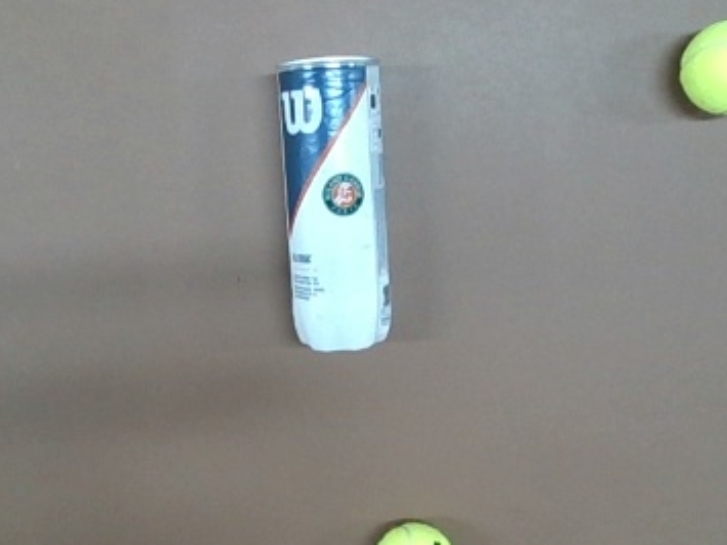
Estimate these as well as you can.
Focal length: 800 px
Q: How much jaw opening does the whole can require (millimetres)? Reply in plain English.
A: Something like 71 mm.
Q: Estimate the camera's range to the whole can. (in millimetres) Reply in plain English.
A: 549 mm, roughly.
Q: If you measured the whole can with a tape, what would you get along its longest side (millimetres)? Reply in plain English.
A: Somewhere around 208 mm.
